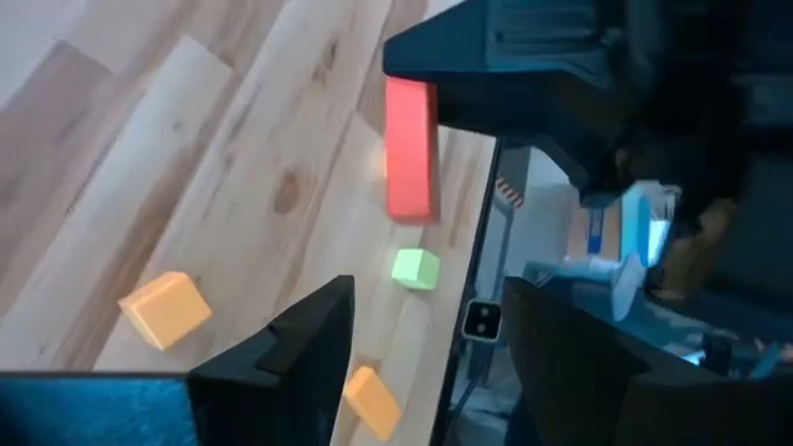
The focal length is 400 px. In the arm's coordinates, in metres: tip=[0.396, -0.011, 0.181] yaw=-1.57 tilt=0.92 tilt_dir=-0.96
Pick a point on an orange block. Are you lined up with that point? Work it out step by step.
Orange block: at (166, 310)
Spot straight below the gripper: (197, 286)
Offset right in the picture ≈ -0.015 m
Offset up in the picture ≈ -0.012 m
Picture right, in the arm's axes = (cos(yaw), sin(yaw)) = (cos(-1.57), sin(-1.57)) = (0.001, -1.000)
Picture up, in the arm's axes = (-sin(yaw), cos(yaw)) = (1.000, 0.001)
Move = offset right × picture right + offset up × picture up = -0.015 × (0.001, -1.000) + (-0.012) × (1.000, 0.001) = (-0.012, 0.015) m
New position = tip + move = (0.396, -0.011) + (-0.012, 0.015) = (0.384, 0.004) m
Distance to move = √((-0.012)² + 0.015²) = 0.019 m
Lined up (within 0.02 m)? 0.019 < 0.02, so yes
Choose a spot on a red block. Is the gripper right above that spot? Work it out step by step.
Red block: at (411, 97)
Spot straight below the gripper: (197, 286)
Offset right in the picture ≈ 0.010 m
Offset up in the picture ≈ 0.066 m
Picture right, in the arm's axes = (cos(yaw), sin(yaw)) = (cos(-1.57), sin(-1.57)) = (0.001, -1.000)
Picture up, in the arm's axes = (-sin(yaw), cos(yaw)) = (1.000, 0.001)
Move = offset right × picture right + offset up × picture up = 0.010 × (0.001, -1.000) + 0.066 × (1.000, 0.001) = (0.066, -0.010) m
New position = tip + move = (0.396, -0.011) + (0.066, -0.010) = (0.462, -0.021) m
Distance to move = √(0.066² + (-0.010)²) = 0.067 m
Lined up (within 0.02 m)? 0.067 ≥ 0.02, so no
